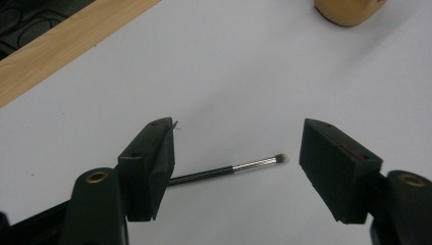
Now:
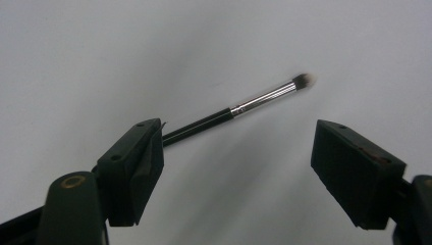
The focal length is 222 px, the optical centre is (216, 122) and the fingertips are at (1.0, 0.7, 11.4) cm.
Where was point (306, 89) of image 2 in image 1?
[283, 164]
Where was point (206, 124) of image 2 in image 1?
[213, 173]
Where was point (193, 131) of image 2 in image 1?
[203, 176]
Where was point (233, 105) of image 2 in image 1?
[235, 165]
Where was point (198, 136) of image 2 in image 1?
[206, 181]
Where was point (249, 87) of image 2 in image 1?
[247, 155]
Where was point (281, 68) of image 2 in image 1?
[268, 148]
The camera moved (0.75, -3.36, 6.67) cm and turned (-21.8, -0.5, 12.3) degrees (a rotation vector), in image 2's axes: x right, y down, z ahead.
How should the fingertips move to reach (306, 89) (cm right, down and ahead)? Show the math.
In image 1: (283, 164)
Lens distortion: small
With the camera's turn undone = (283, 164) rotated by (21.8, 0.5, -12.3) degrees = (284, 63)
Disparity in y = 63 - 89 = -26 px
Pixels from centre = 63 - 122 = -59 px
Depth = (focal length · move down - pixels from centre · move ahead) / disparity = (222 · (-3.36) - (-59) · 6.67) / (-26) = (-745.92 - (-393.53)) / (-26) = -352.39 / (-26) = 13.6 cm
Right of the camera = (x - centre x) · depth / focal length = (306 - 216) · 13.6 / 222 = 5.5 cm
Down from the camera = (y - centre y) · depth / focal length = (89 - 122) · 13.6 / 222 = -2.0 cm
From the fingertips = (right, down, depth) - fingertips = (5.5, -2.0, 13.6) - (1.0, 0.7, 11.4) = (4.5, -2.7, 2.2) cm
Between the fingers? no
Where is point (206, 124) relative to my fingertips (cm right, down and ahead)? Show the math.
In image 1: (213, 173)
Lens distortion: small
With the camera's turn undone = (213, 173) rotated by (21.8, 0.5, -12.3) degrees = (217, 87)
Disparity in y = 87 - 124 = -37 px
Pixels from centre = 87 - 122 = -35 px
Depth = (focal length · move down - pixels from centre · move ahead) / disparity = (222 · (-3.36) - (-35) · 6.67) / (-37) = (-745.92 - (-233.45)) / (-37) = -512.47 / (-37) = 13.9 cm
Right of the camera = (x - centre x) · depth / focal length = (206 - 216) · 13.9 / 222 = -0.6 cm
Down from the camera = (y - centre y) · depth / focal length = (124 - 122) · 13.9 / 222 = 0.1 cm
From the fingertips = (right, down, depth) - fingertips = (-0.6, 0.1, 13.9) - (1.0, 0.7, 11.4) = (-1.6, -0.6, 2.5) cm
Between the fingers? no
